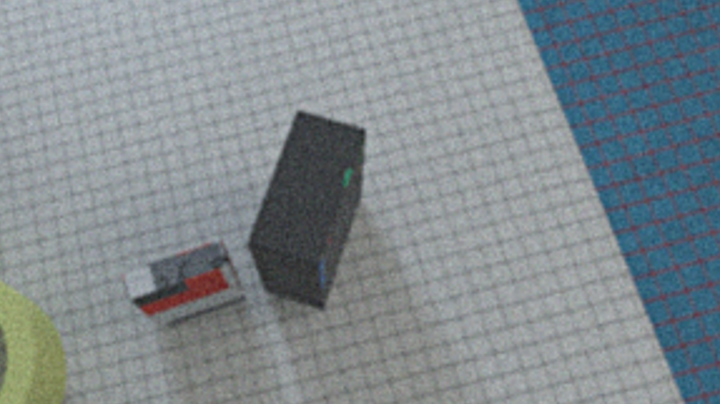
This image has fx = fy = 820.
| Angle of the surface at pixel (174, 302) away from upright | 0° |
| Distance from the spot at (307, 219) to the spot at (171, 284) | 69 millimetres |
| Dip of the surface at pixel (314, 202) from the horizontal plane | 0° |
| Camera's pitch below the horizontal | 70° |
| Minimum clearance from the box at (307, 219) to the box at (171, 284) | 10 millimetres |
